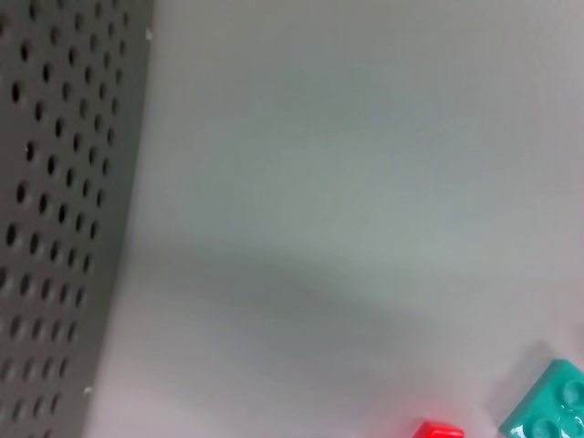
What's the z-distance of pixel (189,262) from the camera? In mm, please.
The depth is 203 mm.
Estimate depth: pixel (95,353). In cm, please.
Somewhere near 18.4 cm.
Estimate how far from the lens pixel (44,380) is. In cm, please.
Roughly 15.1 cm from the viewpoint.
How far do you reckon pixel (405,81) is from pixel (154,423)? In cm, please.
About 15.4 cm, straight-line.
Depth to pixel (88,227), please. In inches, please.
Roughly 6.5 in from the viewpoint.
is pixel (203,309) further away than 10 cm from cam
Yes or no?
yes
